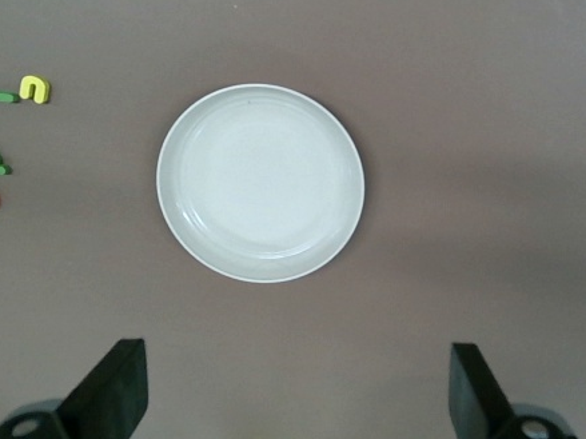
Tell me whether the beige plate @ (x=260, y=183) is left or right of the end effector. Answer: left
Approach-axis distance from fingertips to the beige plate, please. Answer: 35 cm
